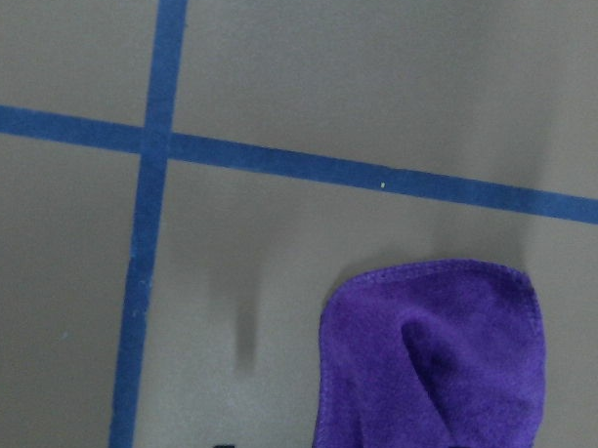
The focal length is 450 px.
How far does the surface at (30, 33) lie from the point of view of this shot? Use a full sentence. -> The surface at (30, 33) sits 0.159 m from the camera.
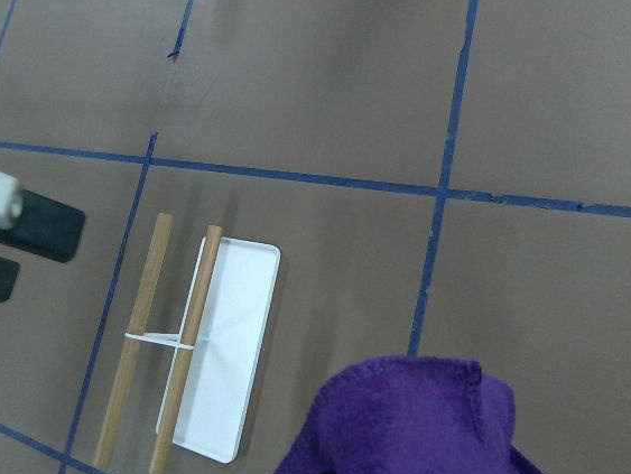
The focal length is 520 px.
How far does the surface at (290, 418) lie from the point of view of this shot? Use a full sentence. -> The surface at (290, 418) sits 0.559 m from the camera.
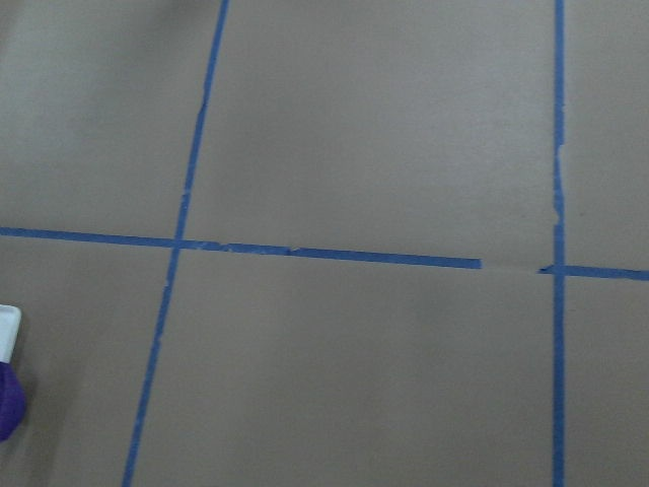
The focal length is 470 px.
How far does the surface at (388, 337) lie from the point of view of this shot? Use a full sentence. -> The surface at (388, 337) sits 0.458 m from the camera.
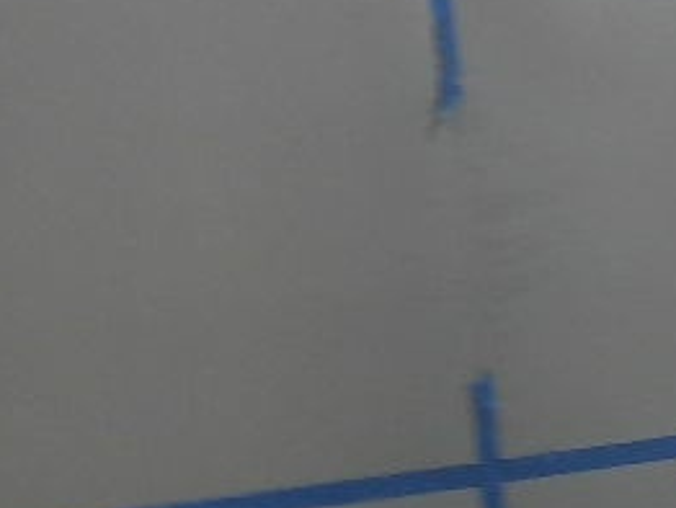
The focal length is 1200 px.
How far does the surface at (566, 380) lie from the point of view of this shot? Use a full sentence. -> The surface at (566, 380) sits 0.511 m from the camera.
